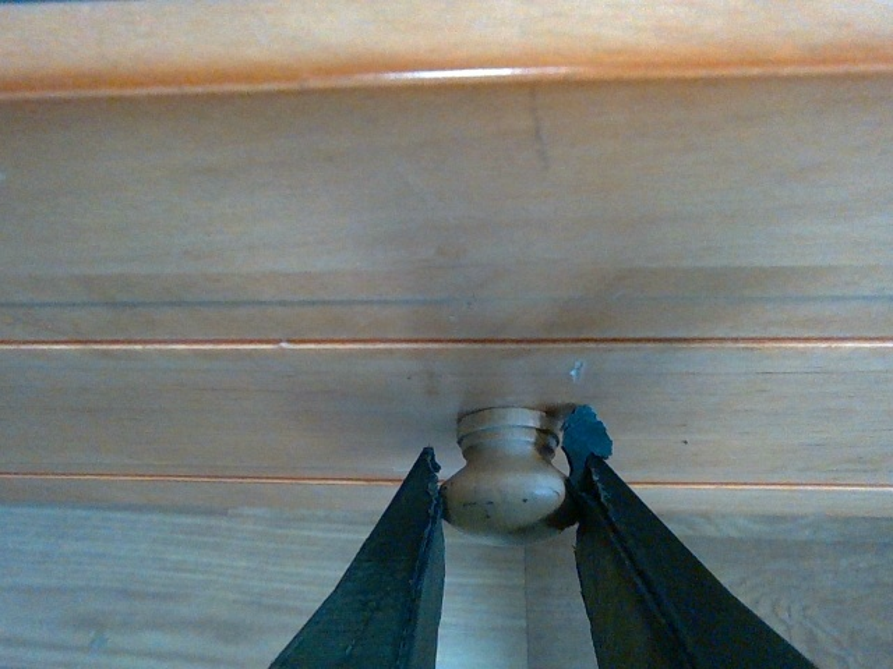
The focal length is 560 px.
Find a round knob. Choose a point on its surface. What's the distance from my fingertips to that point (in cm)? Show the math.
Where the fingertips would meet: at (491, 466), depth ≈ 10.0 cm
Round knob: at (507, 498), depth ≈ 8.3 cm
Forward = object depth - fingertip depth = 8.3 - 10.0 = -1.7 cm
Right of the fingertips ≈ 0.1 cm
Down from the fingertips ≈ 0.1 cm
Distance = √(forward² + right² + down²) = √((-1.7)² + 0.1² + 0.1²) = 1.7 cm
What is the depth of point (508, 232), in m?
0.056
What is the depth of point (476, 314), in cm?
6.6
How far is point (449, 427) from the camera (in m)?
0.098
